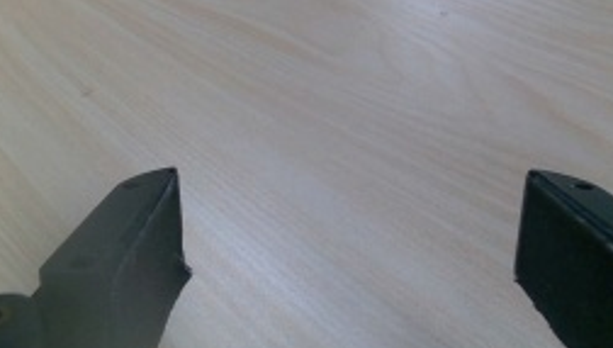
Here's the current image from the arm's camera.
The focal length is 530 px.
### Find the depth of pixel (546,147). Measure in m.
about 0.179 metres

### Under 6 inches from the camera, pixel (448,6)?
no

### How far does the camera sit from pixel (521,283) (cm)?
about 9.7 centimetres

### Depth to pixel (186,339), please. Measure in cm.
about 15.4 centimetres

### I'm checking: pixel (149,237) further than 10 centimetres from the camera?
no

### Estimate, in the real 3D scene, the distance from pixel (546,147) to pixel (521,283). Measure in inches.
about 3.8 inches

